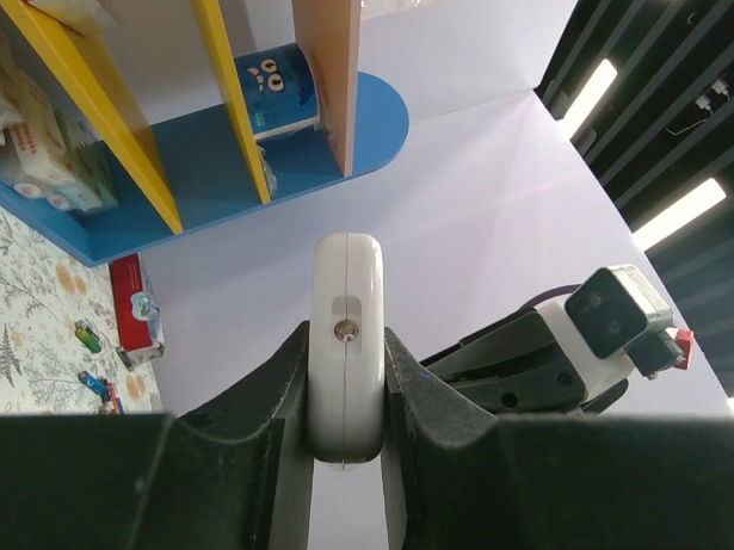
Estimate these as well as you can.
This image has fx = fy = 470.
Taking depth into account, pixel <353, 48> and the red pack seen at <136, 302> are 0.497 metres apart.
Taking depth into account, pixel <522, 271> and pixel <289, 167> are 0.499 metres apart.
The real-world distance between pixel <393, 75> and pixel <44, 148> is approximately 0.631 metres.
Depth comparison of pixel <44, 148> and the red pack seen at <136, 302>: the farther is the red pack seen at <136, 302>.
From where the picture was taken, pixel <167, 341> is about 0.831 metres away.
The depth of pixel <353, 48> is 0.487 metres.
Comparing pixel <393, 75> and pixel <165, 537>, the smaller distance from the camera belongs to pixel <165, 537>.
